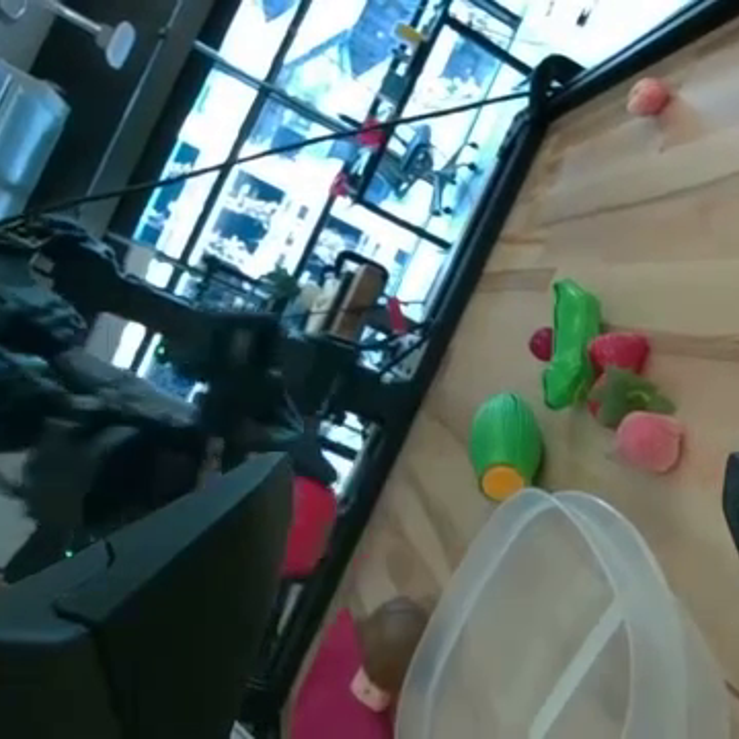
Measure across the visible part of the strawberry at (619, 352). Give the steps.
Real size ≈ 3.5 cm
Edges: (588, 354), (649, 351)
Apparent size = √((649 - 588)² + (354 - 351)²) = 61 px
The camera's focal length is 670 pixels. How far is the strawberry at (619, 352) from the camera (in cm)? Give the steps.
Depth = focal length × real size / apparent size = 670 × 3.5 / 61 = 38.4 cm
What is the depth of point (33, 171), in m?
3.857
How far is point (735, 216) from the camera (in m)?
0.363
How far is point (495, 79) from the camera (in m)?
4.158
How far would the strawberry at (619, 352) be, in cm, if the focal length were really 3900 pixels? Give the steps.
Depth = focal length × real size / apparent size = 3900 × 3.5 / 61 = 223.8 cm
